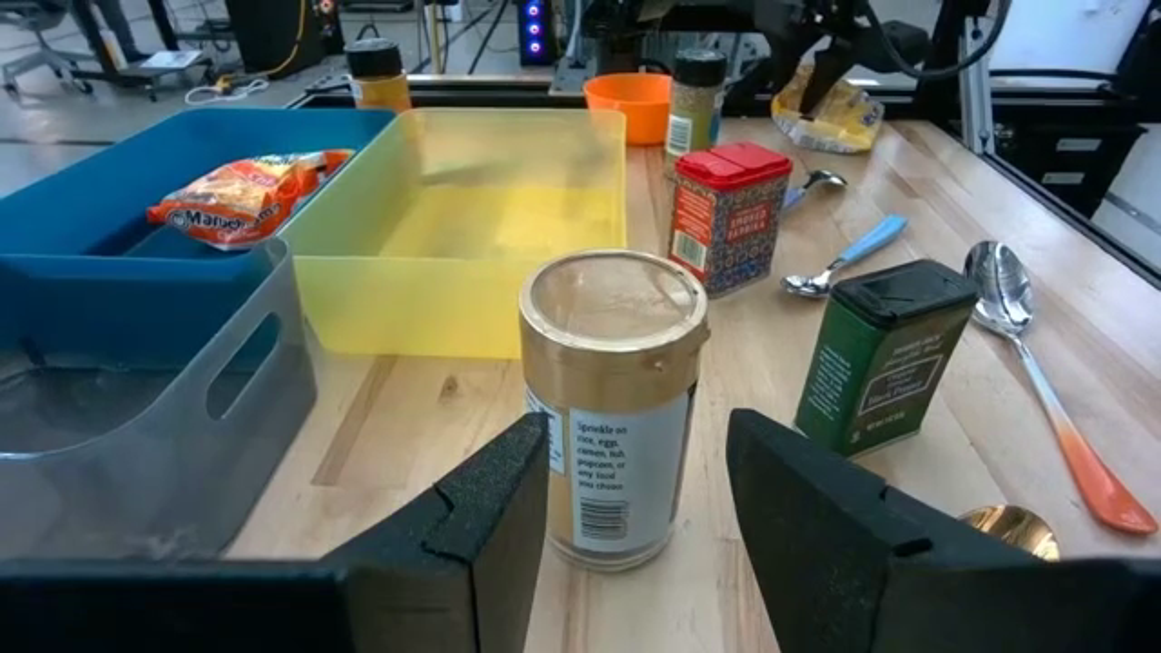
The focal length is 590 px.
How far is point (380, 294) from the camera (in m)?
0.301
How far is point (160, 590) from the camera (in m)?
0.036
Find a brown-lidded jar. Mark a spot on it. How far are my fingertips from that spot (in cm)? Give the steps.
Where the fingertips would meet: at (640, 435), depth ~ 11.0 cm
Brown-lidded jar: at (610, 409), depth ~ 17.4 cm
Ahead = object depth - fingertip depth = 17.4 - 11.0 = 6.4 cm
Right of the fingertips ~ -0.3 cm
Down from the fingertips ~ 0.3 cm
Total distance = sqrt(ahead**2 + right**2 + down**2) = sqrt(6.4**2 + (-0.3)**2 + 0.3**2) = 6.4 cm
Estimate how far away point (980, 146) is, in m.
0.607
